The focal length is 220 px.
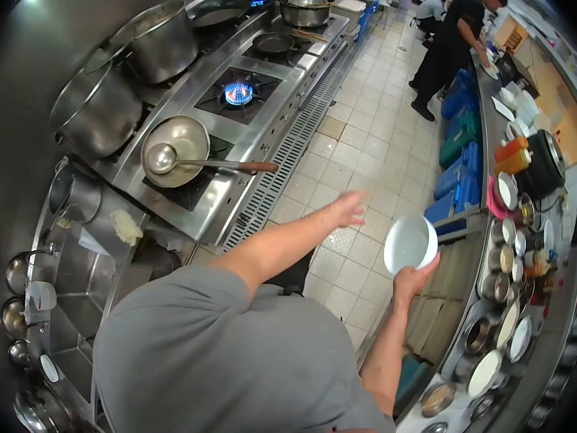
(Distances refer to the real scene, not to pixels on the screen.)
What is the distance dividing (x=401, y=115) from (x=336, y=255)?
1.648m

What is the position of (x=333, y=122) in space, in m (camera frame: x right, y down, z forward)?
(0.423, -0.870, 1.903)

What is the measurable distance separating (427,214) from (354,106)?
1.279 metres

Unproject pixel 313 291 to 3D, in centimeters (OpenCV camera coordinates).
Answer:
(18.2, 53.9, 152.8)

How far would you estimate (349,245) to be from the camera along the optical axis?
5.277 feet

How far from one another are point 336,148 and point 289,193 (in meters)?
0.580

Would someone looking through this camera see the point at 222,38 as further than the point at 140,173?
Yes

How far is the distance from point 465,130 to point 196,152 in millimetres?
1823

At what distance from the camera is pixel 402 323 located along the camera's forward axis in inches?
17.29

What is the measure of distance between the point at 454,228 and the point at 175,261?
6.210ft

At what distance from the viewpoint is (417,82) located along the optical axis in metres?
1.938

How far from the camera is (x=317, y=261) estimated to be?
157.8 centimetres

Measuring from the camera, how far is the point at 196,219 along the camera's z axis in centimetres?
76.2

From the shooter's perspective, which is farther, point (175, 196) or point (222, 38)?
point (222, 38)

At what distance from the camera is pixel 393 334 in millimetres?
424

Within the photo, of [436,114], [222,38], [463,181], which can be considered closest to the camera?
[222,38]

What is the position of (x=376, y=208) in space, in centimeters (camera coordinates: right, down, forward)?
(69.9, -6.7, 168.0)

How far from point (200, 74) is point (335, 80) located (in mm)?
1698

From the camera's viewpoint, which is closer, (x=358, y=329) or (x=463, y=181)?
(x=463, y=181)

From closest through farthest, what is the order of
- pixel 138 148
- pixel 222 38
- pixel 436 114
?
pixel 138 148, pixel 222 38, pixel 436 114

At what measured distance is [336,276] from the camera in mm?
1552

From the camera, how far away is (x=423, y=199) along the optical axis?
1708 millimetres

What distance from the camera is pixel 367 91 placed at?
81.04 inches
